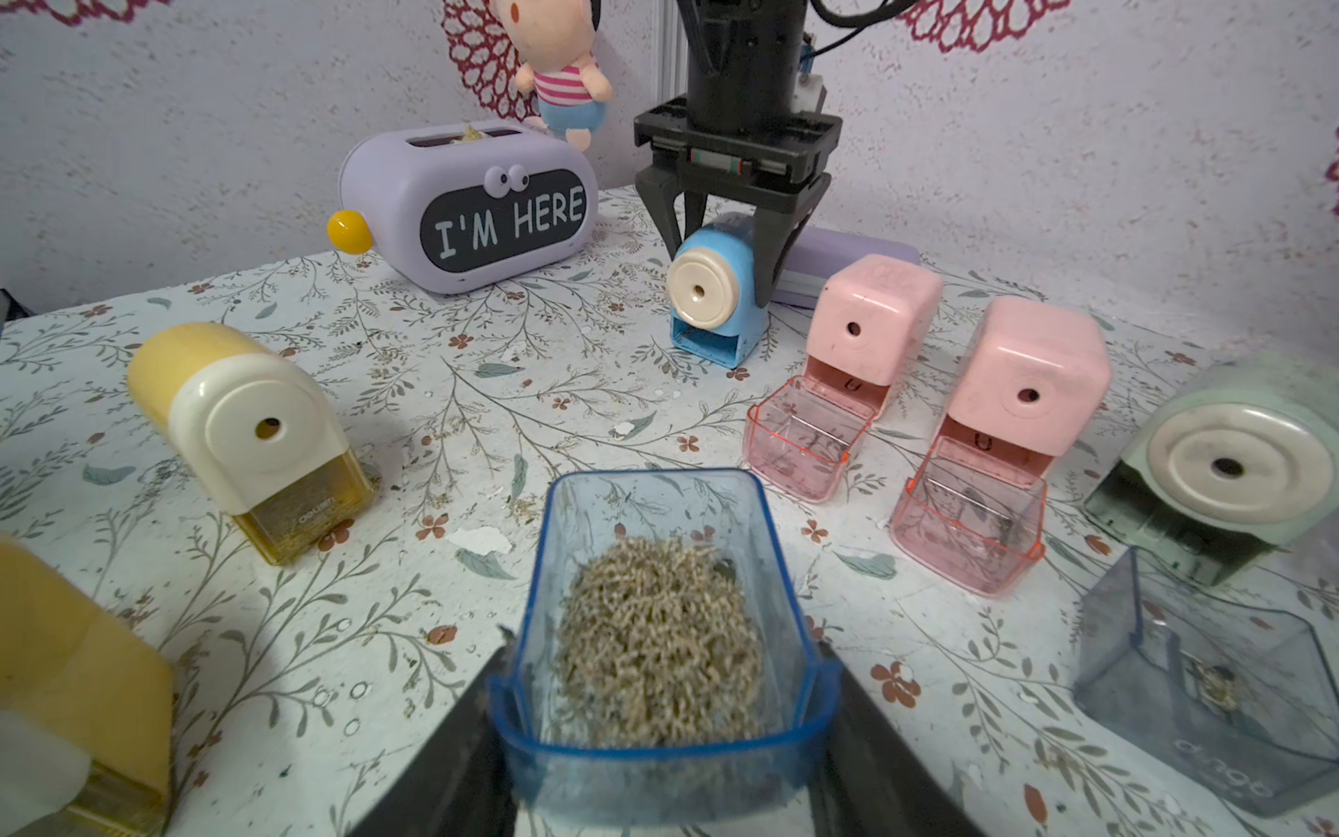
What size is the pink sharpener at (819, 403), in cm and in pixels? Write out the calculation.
Actual span ≈ 14.7 cm
Edges: (772, 483), (905, 261)
Apparent span = √((905 - 772)² + (483 - 261)²) = 259 px
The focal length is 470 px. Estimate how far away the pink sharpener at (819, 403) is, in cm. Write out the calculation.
Depth = focal length · actual span / apparent span = 470 · 14.7 / 259 = 26.7 cm
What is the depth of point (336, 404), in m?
0.293
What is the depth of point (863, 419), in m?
0.300
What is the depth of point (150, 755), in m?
0.143
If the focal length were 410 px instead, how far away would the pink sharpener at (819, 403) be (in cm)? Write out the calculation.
Depth = focal length · actual span / apparent span = 410 · 14.7 / 259 = 23.3 cm
